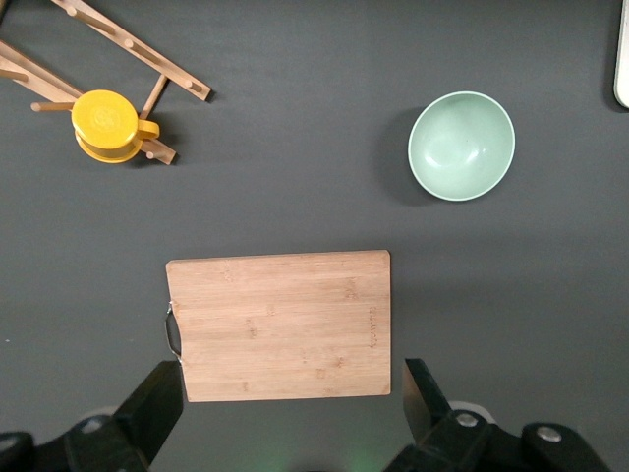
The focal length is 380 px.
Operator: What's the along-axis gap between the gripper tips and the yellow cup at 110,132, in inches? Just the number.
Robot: 11.0
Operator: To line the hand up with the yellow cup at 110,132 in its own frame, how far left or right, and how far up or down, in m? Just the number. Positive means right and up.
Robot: -0.224, 0.160
